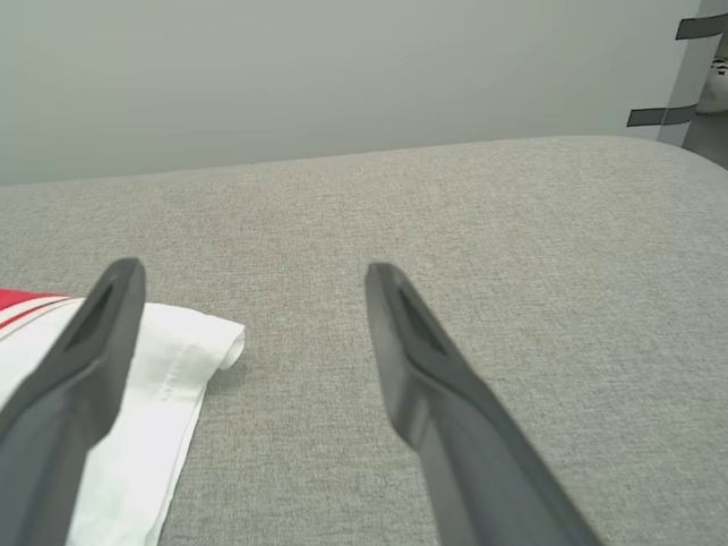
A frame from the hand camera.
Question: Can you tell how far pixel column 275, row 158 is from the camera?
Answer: About 64.7 centimetres

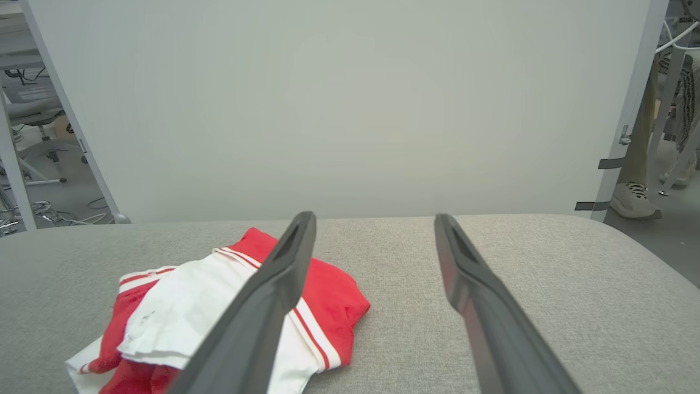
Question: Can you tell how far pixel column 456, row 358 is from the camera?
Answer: About 23.6 centimetres

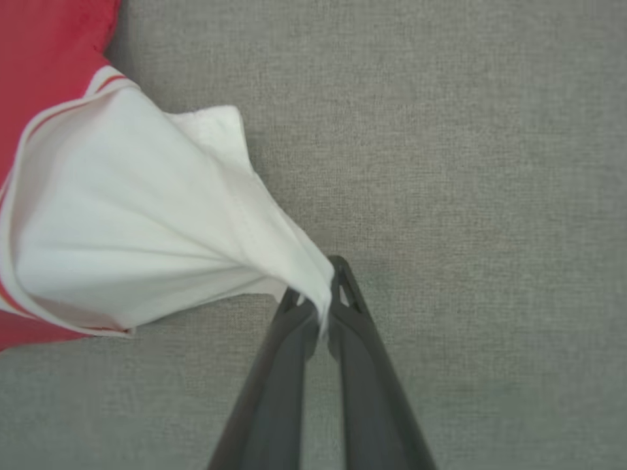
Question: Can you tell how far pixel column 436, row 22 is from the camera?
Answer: About 16.1 centimetres

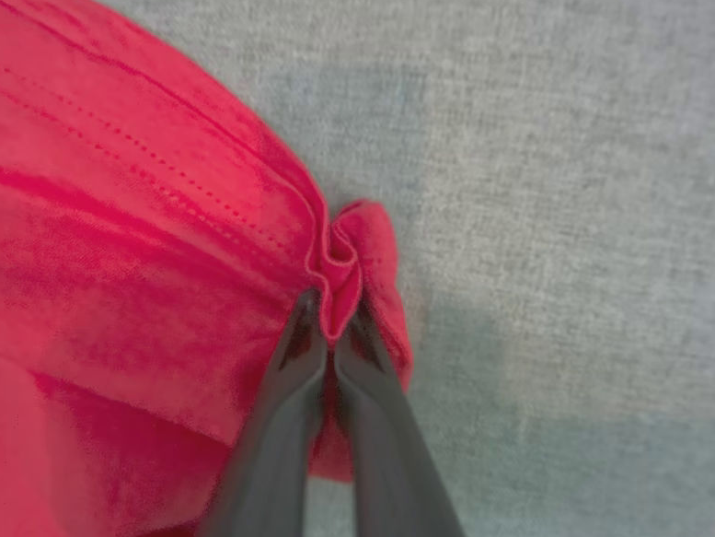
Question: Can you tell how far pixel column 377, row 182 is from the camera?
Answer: About 8.4 centimetres

